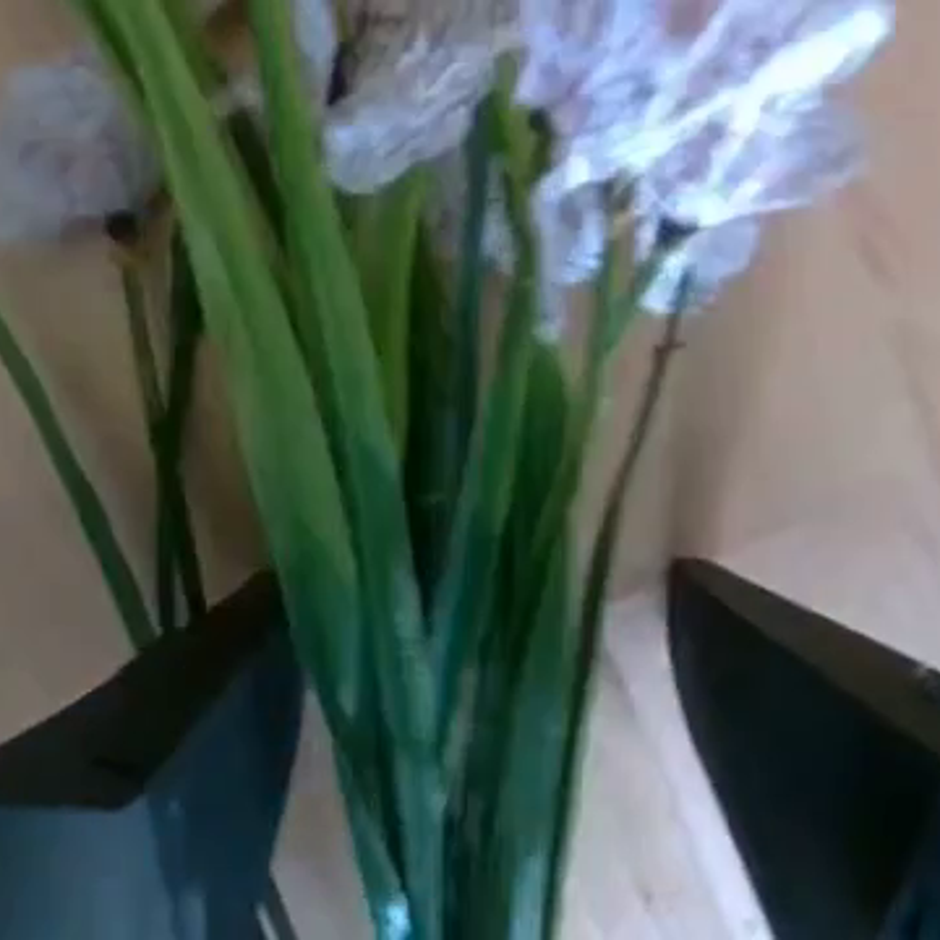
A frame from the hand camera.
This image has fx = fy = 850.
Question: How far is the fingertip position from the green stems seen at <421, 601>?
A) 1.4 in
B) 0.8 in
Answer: B

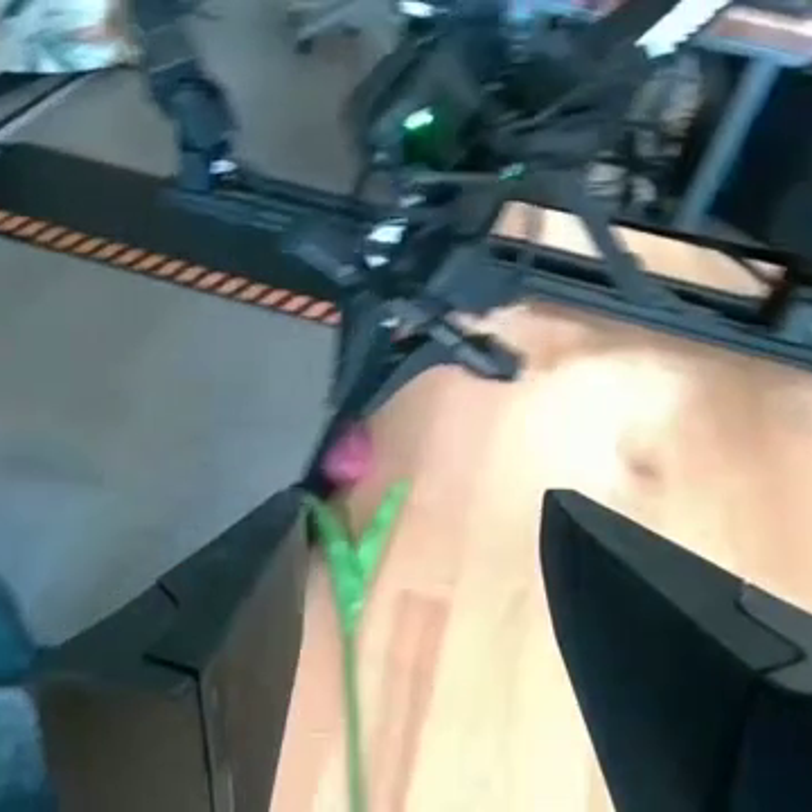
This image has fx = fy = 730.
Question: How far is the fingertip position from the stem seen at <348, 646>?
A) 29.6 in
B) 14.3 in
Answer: B

